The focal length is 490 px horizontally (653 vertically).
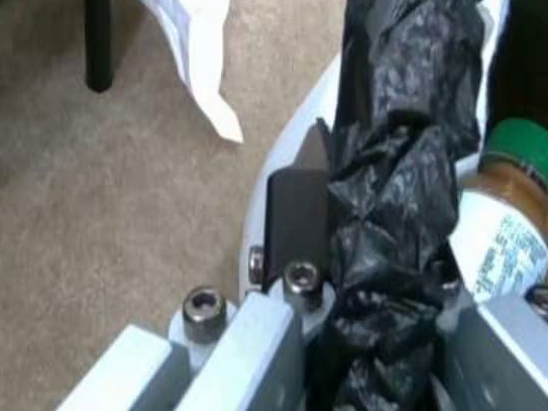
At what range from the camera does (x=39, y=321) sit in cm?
41.5

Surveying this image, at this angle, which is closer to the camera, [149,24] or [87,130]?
[87,130]

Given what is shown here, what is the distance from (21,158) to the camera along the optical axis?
17.89 inches

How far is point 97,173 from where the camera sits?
47.0 centimetres

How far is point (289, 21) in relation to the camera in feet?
2.000

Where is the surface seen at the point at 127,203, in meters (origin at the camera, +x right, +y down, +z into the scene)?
(-0.137, -0.002, 0.469)

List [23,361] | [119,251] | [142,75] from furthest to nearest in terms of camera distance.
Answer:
[142,75], [119,251], [23,361]

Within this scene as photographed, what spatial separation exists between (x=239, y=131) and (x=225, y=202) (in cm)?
6.1

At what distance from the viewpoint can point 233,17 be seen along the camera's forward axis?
585mm

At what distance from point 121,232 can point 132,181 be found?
4.1 cm

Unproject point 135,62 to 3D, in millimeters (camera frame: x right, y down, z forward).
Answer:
(-147, -115, 523)

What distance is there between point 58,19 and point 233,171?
8.61 inches

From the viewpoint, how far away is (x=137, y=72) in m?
0.520

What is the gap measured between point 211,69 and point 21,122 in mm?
181

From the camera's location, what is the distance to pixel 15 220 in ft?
1.427

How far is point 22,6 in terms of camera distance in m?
0.504

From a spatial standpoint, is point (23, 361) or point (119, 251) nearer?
point (23, 361)
